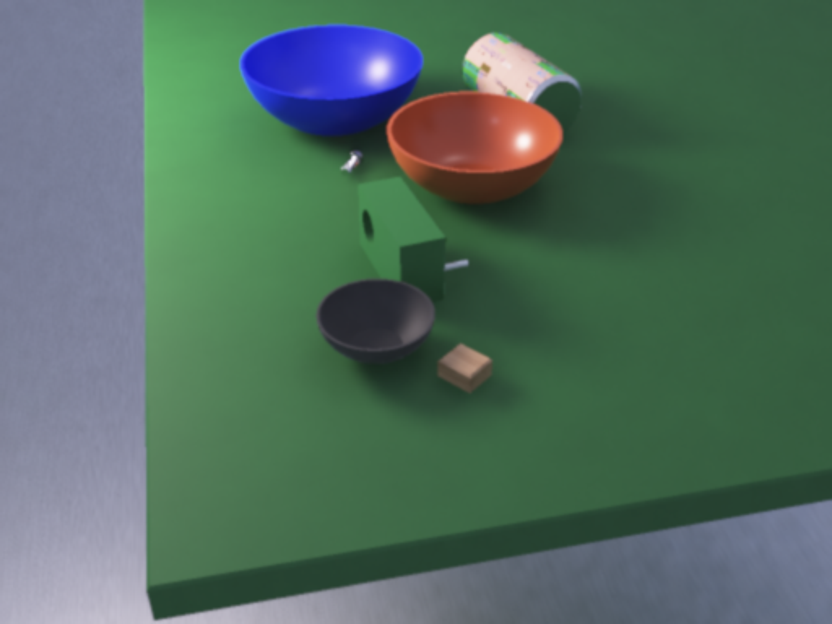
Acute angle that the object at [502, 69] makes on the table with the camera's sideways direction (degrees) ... 62
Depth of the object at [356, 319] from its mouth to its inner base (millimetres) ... 28
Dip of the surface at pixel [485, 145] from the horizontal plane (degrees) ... 41
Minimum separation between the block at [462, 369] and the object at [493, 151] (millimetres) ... 173
